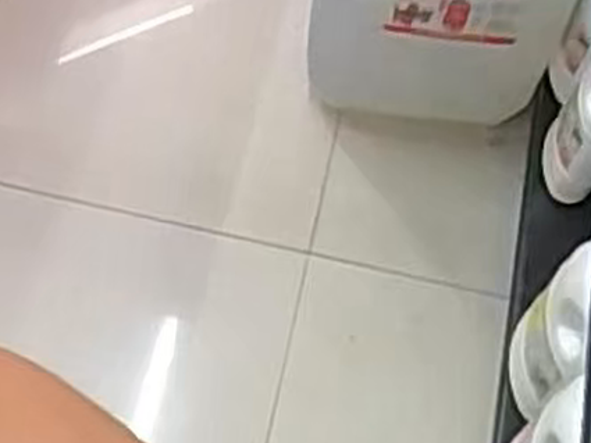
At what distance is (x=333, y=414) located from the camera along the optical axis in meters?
1.62

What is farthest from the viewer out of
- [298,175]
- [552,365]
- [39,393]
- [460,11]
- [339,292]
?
[298,175]

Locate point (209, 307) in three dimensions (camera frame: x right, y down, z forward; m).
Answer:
(-0.133, 0.133, 1.687)

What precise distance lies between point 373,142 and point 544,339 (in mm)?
526

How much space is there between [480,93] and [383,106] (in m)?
0.16

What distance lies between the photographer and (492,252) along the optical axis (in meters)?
1.59

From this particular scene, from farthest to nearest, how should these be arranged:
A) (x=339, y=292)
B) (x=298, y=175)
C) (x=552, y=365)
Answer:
(x=298, y=175), (x=339, y=292), (x=552, y=365)

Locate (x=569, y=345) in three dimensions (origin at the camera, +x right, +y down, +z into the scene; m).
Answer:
(0.305, 0.138, 1.256)

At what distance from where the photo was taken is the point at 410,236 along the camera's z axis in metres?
1.69

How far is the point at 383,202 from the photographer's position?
172.1cm

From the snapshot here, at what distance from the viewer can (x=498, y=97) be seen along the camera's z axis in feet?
5.58

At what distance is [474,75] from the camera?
1632 mm

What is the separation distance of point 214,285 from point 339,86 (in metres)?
0.37

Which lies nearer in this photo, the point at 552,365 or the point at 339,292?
the point at 552,365

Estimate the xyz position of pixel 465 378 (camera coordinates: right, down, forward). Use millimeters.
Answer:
(235, 218, 1554)

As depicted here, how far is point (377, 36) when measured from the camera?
1.55 metres

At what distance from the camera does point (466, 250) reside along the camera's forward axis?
161.4cm

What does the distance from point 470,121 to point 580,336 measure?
57.5cm

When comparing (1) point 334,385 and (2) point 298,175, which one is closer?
(1) point 334,385

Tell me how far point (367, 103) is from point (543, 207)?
0.34 m

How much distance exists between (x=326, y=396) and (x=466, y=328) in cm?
23.2

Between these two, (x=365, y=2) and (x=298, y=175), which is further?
(x=298, y=175)

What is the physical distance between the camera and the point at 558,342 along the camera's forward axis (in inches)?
50.16
